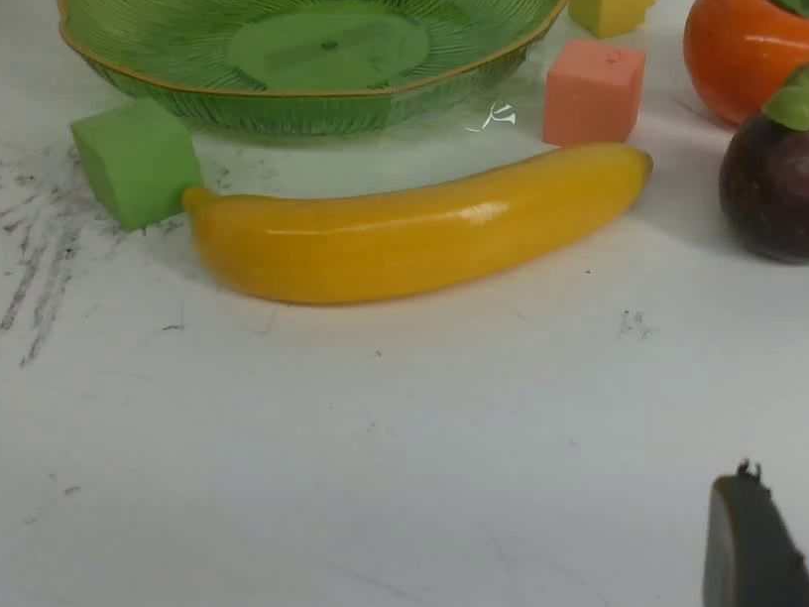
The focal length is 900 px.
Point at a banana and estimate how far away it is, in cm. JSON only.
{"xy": [322, 251], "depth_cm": 30.5}
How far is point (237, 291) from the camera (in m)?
0.332
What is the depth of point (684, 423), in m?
0.285
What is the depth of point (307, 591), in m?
0.242
